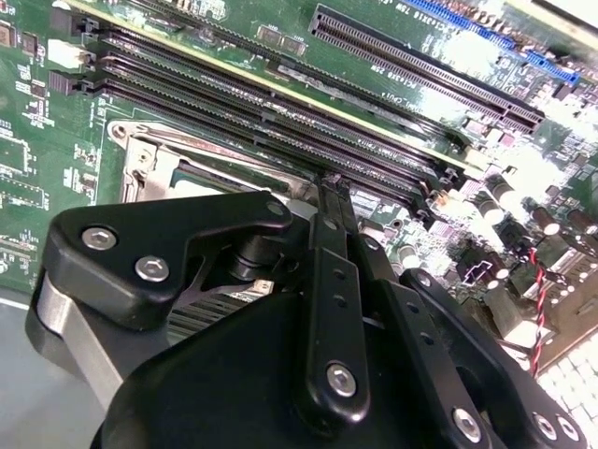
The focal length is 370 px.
Query: Tell me how far it is between the spot at [384, 122] and the spot at [122, 108].
A) 6.9 centimeters B) 10.2 centimeters
Result: B) 10.2 centimeters
Query: distance camera the spot at [122, 108]
A) 14.6 centimeters B) 27.1 centimeters
Result: A) 14.6 centimeters
Query: how far away is the spot at [432, 371] from the spot at [544, 270]
A) 4.0 centimeters B) 12.8 centimeters C) 7.1 centimeters
Result: B) 12.8 centimeters
Query: In terms of depth, which comes first from the camera: the spot at [544, 270] or the spot at [384, 122]?
A) the spot at [384, 122] B) the spot at [544, 270]
Result: A) the spot at [384, 122]
Query: What's the camera's distance to the spot at [383, 194]?
A) 10.3 centimeters B) 15.7 centimeters C) 23.8 centimeters
Result: B) 15.7 centimeters
Query: the depth at the spot at [106, 308]?
A) 7.0 centimeters B) 13.4 centimeters
Result: A) 7.0 centimeters
Query: In this picture, how far from the camera is the spot at [432, 371]?
A) 10.7 centimeters B) 7.3 centimeters C) 23.0 centimeters D) 15.7 centimeters
Result: B) 7.3 centimeters
Query: How much distance lies between the spot at [106, 308] and the spot at [383, 194], point to point?
A) 29.4 centimeters B) 46.6 centimeters C) 18.5 centimeters D) 11.7 centimeters
Result: D) 11.7 centimeters
